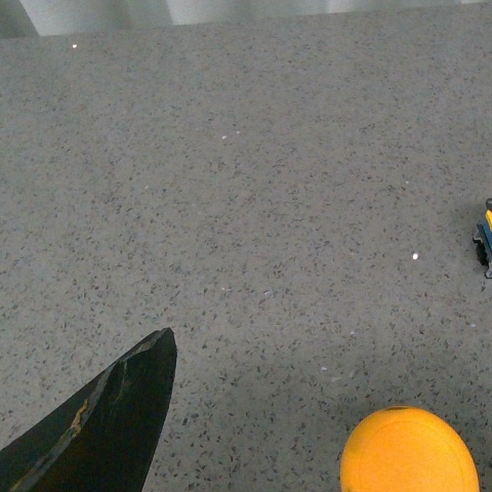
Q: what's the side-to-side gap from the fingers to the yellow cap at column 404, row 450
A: Right 2.0 cm
